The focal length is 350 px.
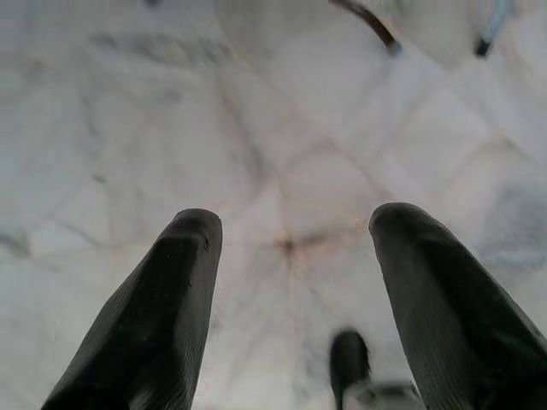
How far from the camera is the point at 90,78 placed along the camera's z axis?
0.85 m

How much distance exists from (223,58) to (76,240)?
0.55m

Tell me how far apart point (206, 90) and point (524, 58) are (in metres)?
0.69

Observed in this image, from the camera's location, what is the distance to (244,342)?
65.4cm

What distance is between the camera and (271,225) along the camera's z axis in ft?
2.29

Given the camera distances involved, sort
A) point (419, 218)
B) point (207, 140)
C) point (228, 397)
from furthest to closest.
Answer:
point (207, 140), point (228, 397), point (419, 218)

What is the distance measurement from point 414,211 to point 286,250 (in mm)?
598

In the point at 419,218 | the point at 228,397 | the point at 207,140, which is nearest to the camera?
the point at 419,218

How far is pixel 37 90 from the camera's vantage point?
85.4 centimetres

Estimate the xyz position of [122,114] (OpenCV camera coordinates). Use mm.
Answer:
(-369, -217, 828)

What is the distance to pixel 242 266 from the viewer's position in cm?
68.8

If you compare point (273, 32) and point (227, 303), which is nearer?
point (227, 303)

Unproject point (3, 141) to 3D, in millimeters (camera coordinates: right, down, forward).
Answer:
(-667, -155, 846)

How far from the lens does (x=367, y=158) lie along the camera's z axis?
2.330 feet

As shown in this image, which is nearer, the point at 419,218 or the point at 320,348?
the point at 419,218

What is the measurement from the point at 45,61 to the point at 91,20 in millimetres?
154

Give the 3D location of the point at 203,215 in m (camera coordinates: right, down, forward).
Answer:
(-0.019, 0.003, 0.091)

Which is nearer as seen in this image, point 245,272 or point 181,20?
point 245,272

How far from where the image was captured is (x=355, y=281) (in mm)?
657

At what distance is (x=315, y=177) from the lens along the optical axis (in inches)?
28.05

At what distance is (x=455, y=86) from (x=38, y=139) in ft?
3.17

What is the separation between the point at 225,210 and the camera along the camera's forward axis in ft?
2.37

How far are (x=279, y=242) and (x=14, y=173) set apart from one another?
672mm
